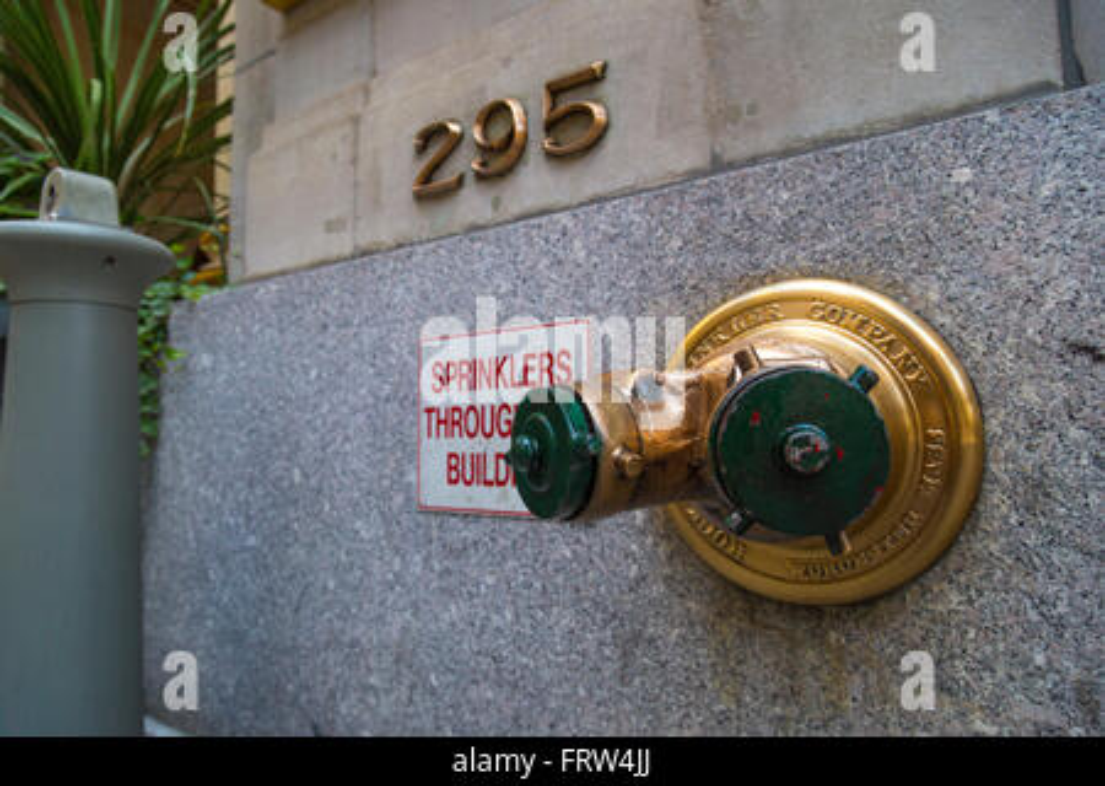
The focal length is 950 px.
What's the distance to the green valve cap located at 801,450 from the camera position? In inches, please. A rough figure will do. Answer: About 24in
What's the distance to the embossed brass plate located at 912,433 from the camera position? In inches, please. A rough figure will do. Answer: About 28in
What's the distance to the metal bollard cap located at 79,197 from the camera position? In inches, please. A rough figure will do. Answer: About 42in
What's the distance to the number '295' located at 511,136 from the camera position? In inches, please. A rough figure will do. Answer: About 41in
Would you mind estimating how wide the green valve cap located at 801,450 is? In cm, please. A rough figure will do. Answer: About 12cm
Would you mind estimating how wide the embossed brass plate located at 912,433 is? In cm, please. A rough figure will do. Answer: About 25cm
